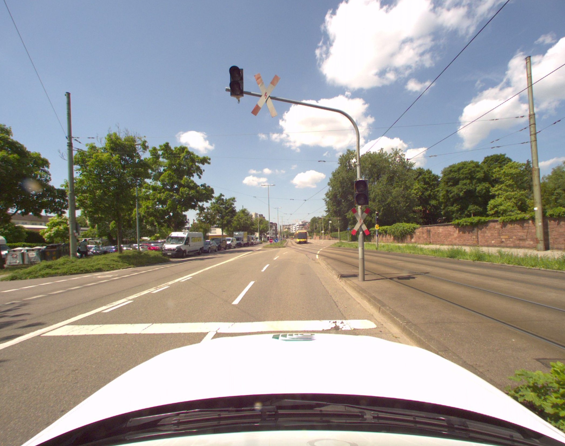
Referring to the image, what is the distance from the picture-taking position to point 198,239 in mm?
28444

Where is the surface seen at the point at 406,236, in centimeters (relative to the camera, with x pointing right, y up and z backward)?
(1541, -166, -3194)

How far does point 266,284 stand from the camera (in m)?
8.55

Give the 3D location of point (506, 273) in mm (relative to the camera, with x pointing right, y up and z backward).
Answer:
(7218, -1615, -8164)

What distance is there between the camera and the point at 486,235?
18.8 meters

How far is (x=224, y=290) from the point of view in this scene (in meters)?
7.51

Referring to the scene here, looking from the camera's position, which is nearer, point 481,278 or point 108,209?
point 481,278

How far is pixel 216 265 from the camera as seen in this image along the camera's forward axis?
596 inches

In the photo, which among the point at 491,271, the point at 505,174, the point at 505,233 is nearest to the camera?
the point at 491,271

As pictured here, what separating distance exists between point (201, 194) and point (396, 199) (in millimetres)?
30920

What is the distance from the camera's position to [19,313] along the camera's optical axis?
19.1ft

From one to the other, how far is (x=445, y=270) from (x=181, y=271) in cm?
1162

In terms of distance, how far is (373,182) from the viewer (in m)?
53.5

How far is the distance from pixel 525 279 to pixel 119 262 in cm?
1999

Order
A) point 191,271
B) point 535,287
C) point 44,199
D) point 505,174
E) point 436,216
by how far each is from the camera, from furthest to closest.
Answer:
point 436,216 → point 505,174 → point 44,199 → point 191,271 → point 535,287

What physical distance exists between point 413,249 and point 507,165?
6522cm

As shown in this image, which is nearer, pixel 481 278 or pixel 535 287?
pixel 535 287

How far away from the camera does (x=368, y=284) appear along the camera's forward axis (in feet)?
23.7

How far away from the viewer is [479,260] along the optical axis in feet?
37.0

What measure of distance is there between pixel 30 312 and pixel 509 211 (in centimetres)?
8085

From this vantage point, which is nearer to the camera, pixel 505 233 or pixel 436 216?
pixel 505 233

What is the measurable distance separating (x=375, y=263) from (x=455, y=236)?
14598mm

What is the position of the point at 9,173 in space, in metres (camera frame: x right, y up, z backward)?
(-16.69, 2.93, -16.69)
